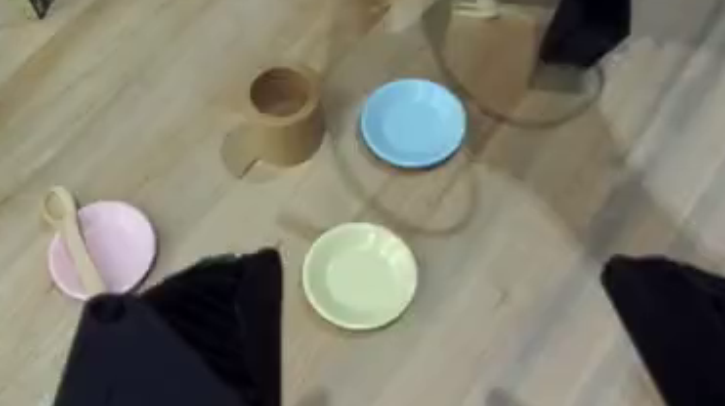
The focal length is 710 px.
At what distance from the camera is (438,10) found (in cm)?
61.7

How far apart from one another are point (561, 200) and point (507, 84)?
10.6 cm

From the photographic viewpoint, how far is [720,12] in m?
0.62

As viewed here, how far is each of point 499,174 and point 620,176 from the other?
8.7 centimetres

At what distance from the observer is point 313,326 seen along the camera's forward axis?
49.2 cm

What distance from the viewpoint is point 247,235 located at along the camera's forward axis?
523 millimetres

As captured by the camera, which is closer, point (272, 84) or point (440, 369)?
point (440, 369)

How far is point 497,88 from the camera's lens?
1.910 feet

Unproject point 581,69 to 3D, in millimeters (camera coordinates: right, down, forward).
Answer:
(171, -106, 590)

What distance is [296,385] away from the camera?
0.47 metres

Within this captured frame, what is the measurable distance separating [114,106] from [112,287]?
16.4 cm

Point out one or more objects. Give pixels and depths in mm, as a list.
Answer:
- small light wooden spoon [71,231]: 513 mm
- small round pale pink plate [112,246]: 511 mm

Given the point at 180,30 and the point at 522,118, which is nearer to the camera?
the point at 522,118

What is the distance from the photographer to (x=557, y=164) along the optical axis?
55.2cm

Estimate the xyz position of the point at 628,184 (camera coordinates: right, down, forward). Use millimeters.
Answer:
(192, -13, 545)

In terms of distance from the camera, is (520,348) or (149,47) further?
(149,47)

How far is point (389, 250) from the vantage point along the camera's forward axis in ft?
1.68

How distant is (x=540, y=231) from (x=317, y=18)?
258 millimetres
